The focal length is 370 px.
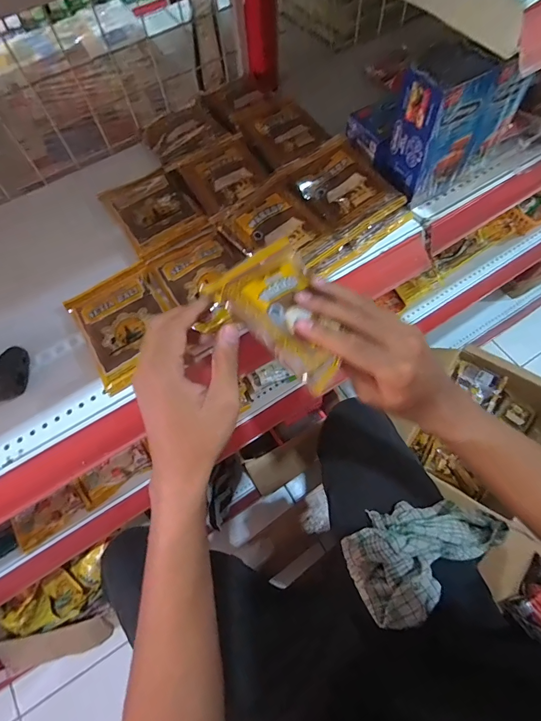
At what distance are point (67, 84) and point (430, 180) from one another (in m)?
0.61

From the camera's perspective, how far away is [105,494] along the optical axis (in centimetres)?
58.0

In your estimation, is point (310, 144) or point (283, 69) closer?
point (310, 144)

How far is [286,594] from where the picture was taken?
53.5 centimetres

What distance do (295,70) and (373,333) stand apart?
688 millimetres

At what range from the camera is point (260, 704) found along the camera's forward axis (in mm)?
457

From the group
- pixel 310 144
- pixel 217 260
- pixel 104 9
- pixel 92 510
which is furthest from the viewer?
pixel 104 9

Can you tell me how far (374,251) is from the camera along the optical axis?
0.42 metres

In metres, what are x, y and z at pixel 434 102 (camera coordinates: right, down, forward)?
(0.148, -0.232, 0.335)

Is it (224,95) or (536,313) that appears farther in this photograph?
(536,313)

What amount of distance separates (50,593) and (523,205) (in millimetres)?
1228

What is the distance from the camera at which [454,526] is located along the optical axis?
474 mm

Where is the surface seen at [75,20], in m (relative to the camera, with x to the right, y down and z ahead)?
(-0.362, -0.634, 0.695)

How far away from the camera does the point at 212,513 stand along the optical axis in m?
0.90

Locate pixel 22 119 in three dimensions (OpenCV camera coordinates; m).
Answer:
(-0.398, -0.388, 0.601)

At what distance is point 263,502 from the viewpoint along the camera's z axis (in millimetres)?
1033

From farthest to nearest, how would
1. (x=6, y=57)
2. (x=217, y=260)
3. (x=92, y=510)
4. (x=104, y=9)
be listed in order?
(x=104, y=9) → (x=6, y=57) → (x=92, y=510) → (x=217, y=260)

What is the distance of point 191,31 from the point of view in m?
0.67

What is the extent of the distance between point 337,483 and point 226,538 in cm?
53.0

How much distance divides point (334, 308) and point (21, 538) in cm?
59.6

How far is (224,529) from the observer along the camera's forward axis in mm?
1018

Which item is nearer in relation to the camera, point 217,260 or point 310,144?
point 217,260

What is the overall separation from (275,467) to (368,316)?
0.61m
